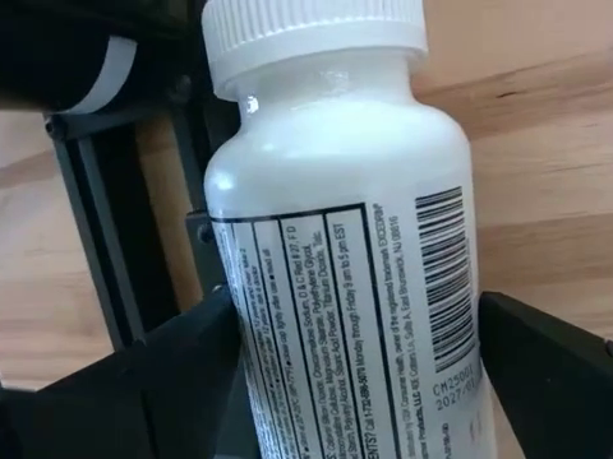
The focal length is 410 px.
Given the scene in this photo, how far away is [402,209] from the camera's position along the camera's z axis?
3.03 inches

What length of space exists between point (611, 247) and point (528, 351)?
0.155 feet

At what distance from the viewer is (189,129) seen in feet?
0.419

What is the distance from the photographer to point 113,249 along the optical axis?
0.154 metres

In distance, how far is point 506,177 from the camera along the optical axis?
111 millimetres

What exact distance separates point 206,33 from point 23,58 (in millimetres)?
42

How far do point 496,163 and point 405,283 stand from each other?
54 mm

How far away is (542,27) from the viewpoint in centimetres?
10.0

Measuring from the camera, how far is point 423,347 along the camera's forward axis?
8.2 cm

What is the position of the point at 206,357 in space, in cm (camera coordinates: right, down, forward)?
(-2.0, 2.5, 8.1)

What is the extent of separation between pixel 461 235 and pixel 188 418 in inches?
2.50

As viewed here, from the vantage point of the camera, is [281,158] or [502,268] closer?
[281,158]

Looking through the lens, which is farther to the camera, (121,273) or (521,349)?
(121,273)

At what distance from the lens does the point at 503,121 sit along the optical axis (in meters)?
0.108

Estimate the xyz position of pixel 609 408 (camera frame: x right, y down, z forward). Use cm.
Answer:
(4.7, 2.8, 6.1)

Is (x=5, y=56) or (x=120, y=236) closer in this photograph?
(x=5, y=56)

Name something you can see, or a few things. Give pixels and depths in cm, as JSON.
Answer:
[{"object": "white pill bottle", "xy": [339, 242], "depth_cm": 7.7}]

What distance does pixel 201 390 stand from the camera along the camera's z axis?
79 mm
